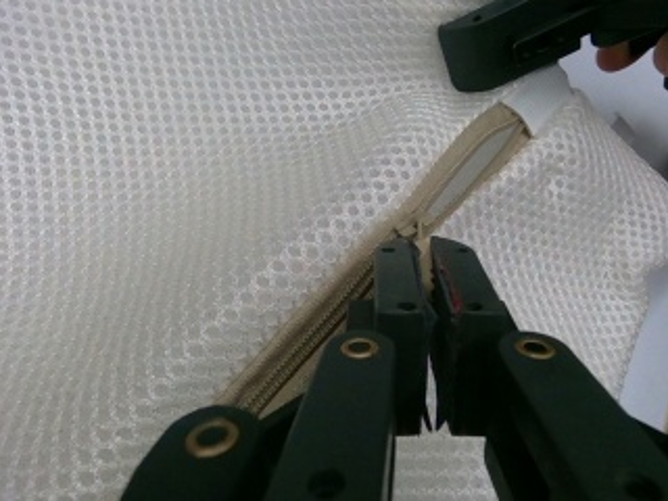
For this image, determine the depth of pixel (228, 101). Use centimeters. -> 16.4
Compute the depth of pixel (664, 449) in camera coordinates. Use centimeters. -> 5.4
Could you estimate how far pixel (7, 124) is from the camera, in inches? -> 5.4
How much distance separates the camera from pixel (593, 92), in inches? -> 8.7
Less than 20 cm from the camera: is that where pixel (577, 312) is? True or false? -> true
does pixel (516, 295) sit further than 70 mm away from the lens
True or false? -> true
